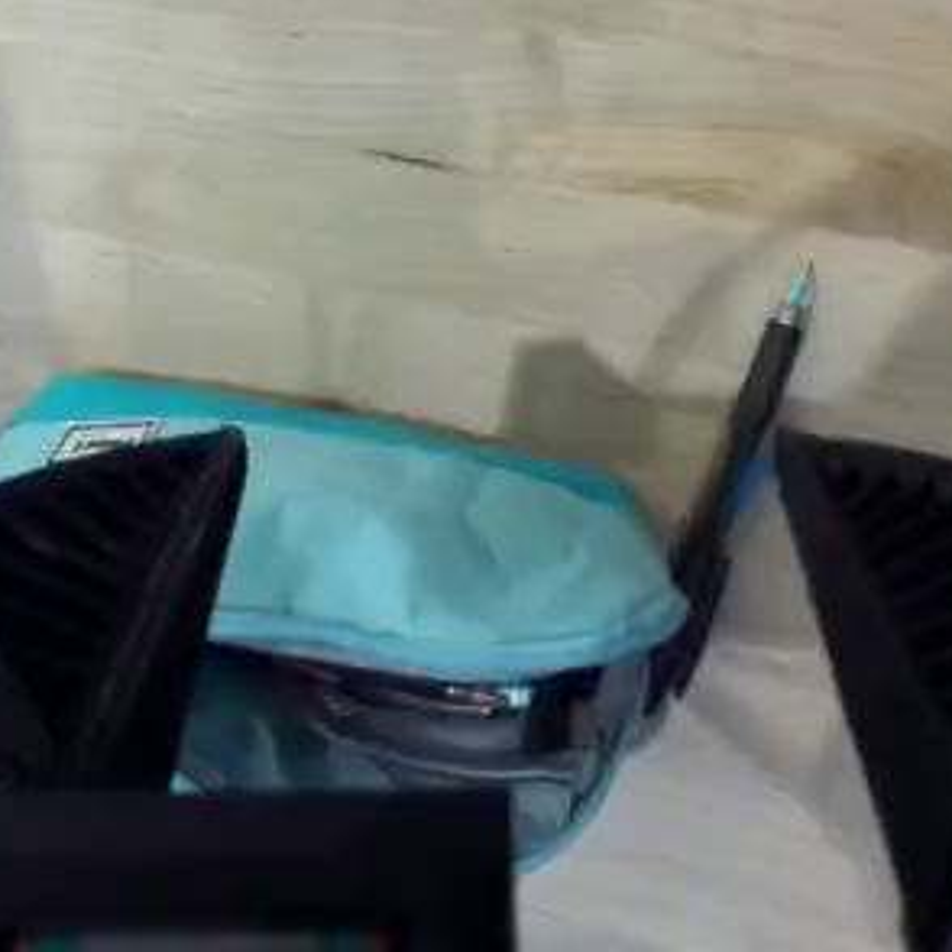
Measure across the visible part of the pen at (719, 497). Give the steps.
Real span ≈ 12.7 cm
Endpoints: (657, 694), (784, 297)
Apparent span = sqrt((784 - 657)^2 + (694 - 297)^2) = 417 px
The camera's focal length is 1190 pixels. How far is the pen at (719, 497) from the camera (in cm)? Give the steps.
Distance = focal length * real span / apparent span = 1190 * 12.7 / 417 = 36.2 cm
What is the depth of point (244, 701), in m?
0.345
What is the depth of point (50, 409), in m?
0.389
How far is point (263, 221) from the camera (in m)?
0.397
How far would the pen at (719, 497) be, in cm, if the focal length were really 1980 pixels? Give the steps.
Distance = focal length * real span / apparent span = 1980 * 12.7 / 417 = 60.3 cm
